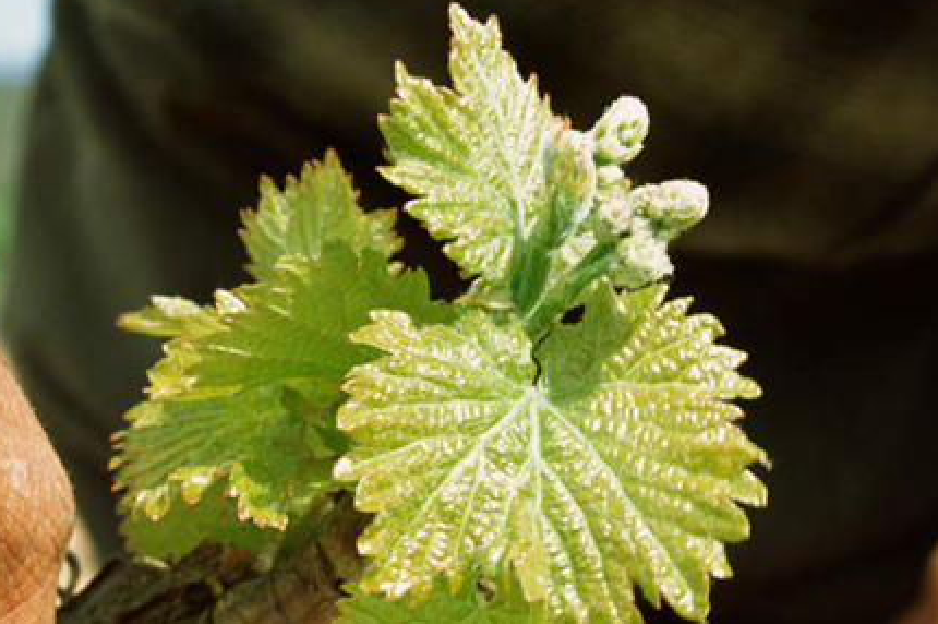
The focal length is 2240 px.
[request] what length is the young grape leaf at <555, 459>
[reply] 62 millimetres
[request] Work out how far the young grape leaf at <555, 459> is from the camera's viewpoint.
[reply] 343 millimetres
